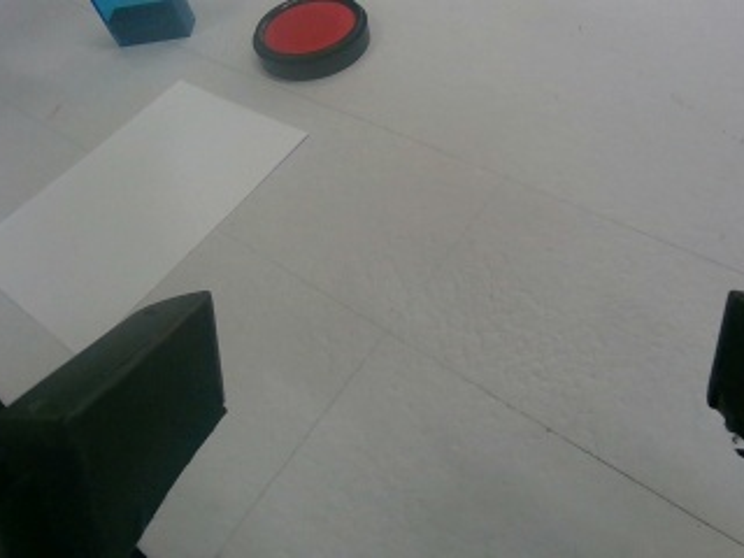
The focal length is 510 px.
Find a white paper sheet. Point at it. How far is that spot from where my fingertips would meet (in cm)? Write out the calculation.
Where the fingertips would meet: pixel (457, 307), depth ≈ 11.2 cm
White paper sheet: pixel (91, 242), depth ≈ 24.1 cm
Ahead = object depth - fingertip depth = 24.1 - 11.2 = 12.9 cm
Right of the fingertips ≈ -16.5 cm
Down from the fingertips ≈ -2.3 cm
Total distance = √(ahead² + right² + down²) = √(12.9² + (-16.5)² + (-2.3)²) = 21.1 cm
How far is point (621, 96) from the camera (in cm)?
25.1
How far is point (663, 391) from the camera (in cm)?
17.2
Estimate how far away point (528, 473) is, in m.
0.163
